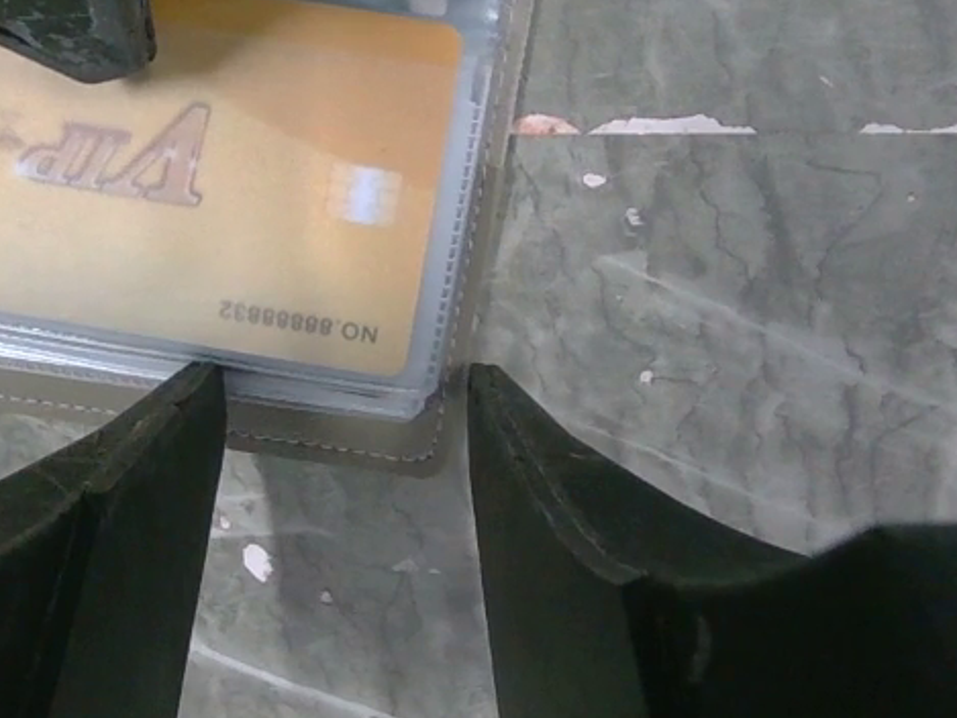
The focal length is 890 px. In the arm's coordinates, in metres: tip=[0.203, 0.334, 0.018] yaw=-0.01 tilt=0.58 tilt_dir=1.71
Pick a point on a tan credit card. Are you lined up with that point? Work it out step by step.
Tan credit card: pixel (188, 202)
Where the gripper would land: (340, 380)
Offset right in the image ≈ -0.022 m
Offset up in the image ≈ 0.032 m
Image right, in the arm's axes = (cos(yaw), sin(yaw)) = (cos(-0.01), sin(-0.01)) = (1.000, -0.010)
Image up, in the arm's axes = (-sin(yaw), cos(yaw)) = (0.010, 1.000)
Move = offset right · image right + offset up · image up = -0.022 · (1.000, -0.010) + 0.032 · (0.010, 1.000) = (-0.022, 0.032) m
New position = tip + move = (0.203, 0.334) + (-0.022, 0.032) = (0.181, 0.366) m
Length of the move = √((-0.022)² + 0.032²) = 0.039 m
Lined up (within 0.02 m)? 0.039 ≥ 0.02, so no
